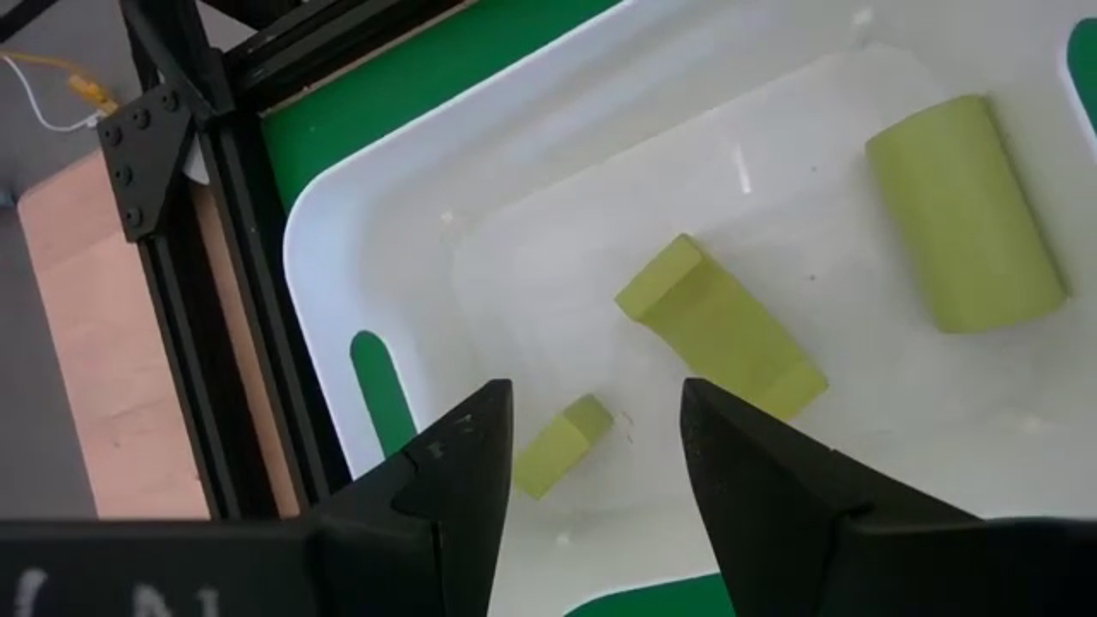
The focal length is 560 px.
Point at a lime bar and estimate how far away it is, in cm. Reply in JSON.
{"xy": [722, 328], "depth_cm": 17.3}
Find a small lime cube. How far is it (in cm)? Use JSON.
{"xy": [563, 446], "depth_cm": 18.7}
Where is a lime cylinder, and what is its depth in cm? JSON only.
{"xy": [962, 216], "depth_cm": 14.6}
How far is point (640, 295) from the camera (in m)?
0.173
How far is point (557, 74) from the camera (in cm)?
13.4
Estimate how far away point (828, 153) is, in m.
0.177
